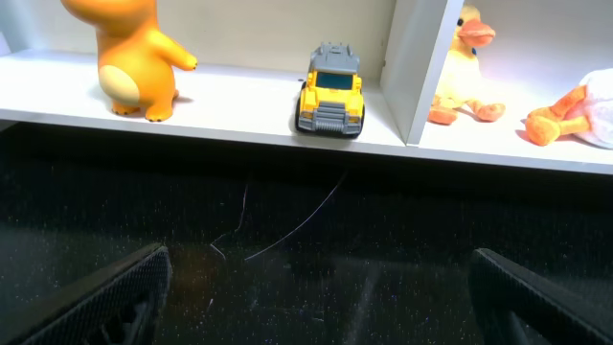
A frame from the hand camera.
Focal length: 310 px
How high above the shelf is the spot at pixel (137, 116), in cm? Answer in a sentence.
Measured up from the shelf, the spot at pixel (137, 116) is at 0.0 cm.
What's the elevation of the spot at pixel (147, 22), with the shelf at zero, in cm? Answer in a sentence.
Relative to the shelf, the height of the spot at pixel (147, 22) is 8.4 cm.
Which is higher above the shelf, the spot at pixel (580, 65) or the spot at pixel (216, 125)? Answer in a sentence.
Of the spot at pixel (580, 65) and the spot at pixel (216, 125), the spot at pixel (580, 65) is higher.
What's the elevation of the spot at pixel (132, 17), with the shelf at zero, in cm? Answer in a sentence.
The spot at pixel (132, 17) is 9.0 cm above the shelf.
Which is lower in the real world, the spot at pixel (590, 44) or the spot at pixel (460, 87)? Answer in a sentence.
Of the spot at pixel (590, 44) and the spot at pixel (460, 87), the spot at pixel (460, 87) is lower.
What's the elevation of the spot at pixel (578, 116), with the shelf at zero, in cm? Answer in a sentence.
The spot at pixel (578, 116) is 2.8 cm above the shelf.
